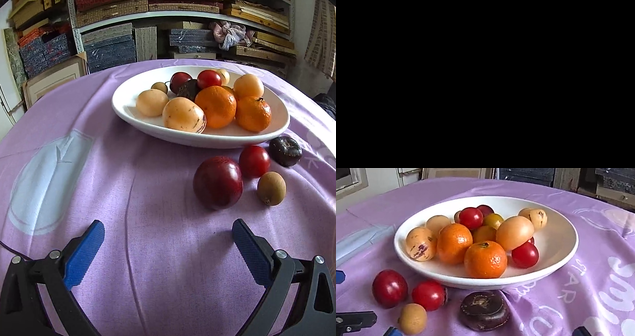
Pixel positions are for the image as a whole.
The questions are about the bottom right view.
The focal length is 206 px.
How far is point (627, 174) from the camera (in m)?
0.909
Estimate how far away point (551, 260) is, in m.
0.238
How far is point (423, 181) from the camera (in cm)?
71.5
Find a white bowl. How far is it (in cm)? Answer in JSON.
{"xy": [559, 259], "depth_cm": 21.5}
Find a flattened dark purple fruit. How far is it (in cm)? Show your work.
Position in the image: (484, 311)
Opposite edges: (459, 312), (508, 310)
Size in pixels = √((508 - 459)² + (312 - 310)²) = 49 px
Real size ≈ 4.4 cm
Depth = focal length · real size / size in pixels = 206 · 4.4 / 49 = 18.5 cm
